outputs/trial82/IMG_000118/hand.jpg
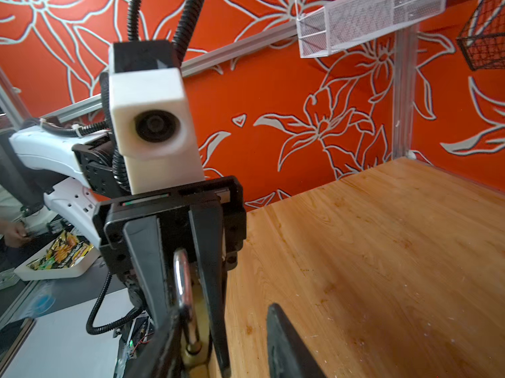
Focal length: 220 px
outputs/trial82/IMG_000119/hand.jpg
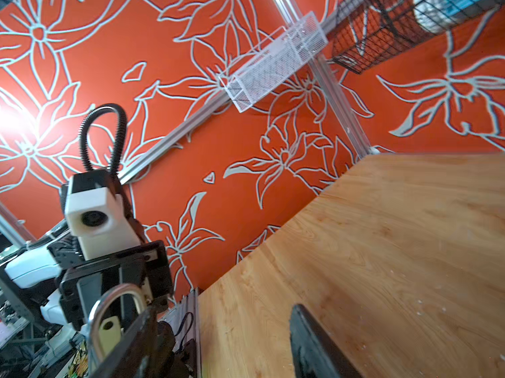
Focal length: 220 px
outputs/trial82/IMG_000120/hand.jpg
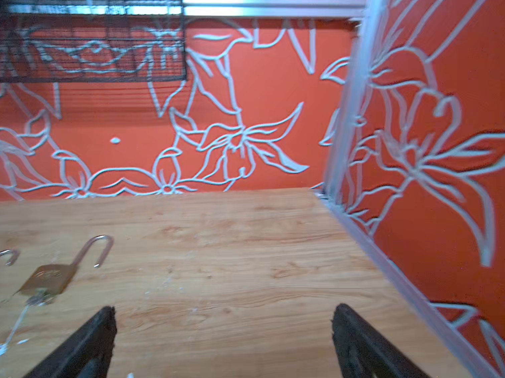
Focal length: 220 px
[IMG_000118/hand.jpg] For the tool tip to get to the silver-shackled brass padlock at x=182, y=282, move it 0.018 meters left, 0.006 meters up and 0.011 meters forward.
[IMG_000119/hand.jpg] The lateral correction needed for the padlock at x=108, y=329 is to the left.
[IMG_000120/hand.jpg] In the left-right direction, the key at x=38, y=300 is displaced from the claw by 0.271 meters left.
